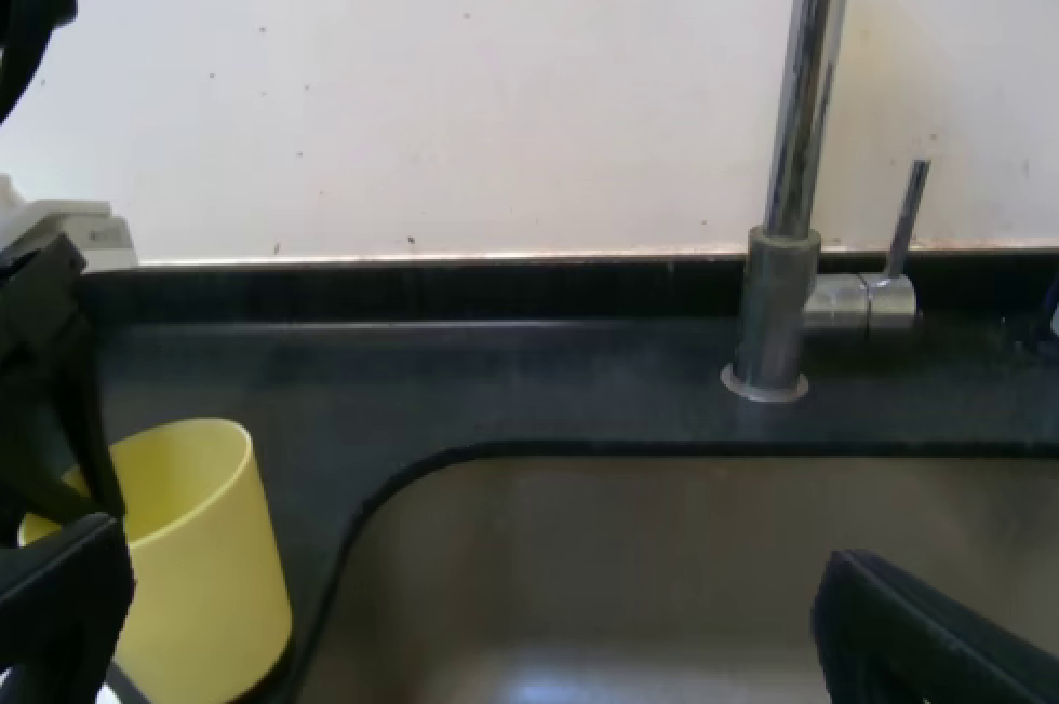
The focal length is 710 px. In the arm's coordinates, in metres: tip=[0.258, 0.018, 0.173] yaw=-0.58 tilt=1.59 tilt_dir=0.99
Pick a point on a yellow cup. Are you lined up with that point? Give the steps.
Yellow cup: pixel (195, 543)
Going straight down, the gripper lands: below the picture
Error right in the picture: about -0.090 m
Error up in the picture: about 0.083 m
Picture right, in the arm's axes = (cos(yaw), sin(yaw)) = (cos(-0.58), sin(-0.58)) = (0.836, -0.548)
Picture up, in the arm's axes = (-sin(yaw), cos(yaw)) = (0.548, 0.836)
Move = error right * picture right + error up * picture up = -0.090 * (0.836, -0.548) + 0.083 * (0.548, 0.836) = (-0.030, 0.119) m
New position = tip + move = (0.258, 0.018) + (-0.030, 0.119) = (0.228, 0.137) m
Distance to move = sqrt((-0.030)^2 + 0.119^2) = 0.123 m
Lined up (within 0.02 m)? 0.123 >= 0.02, so no
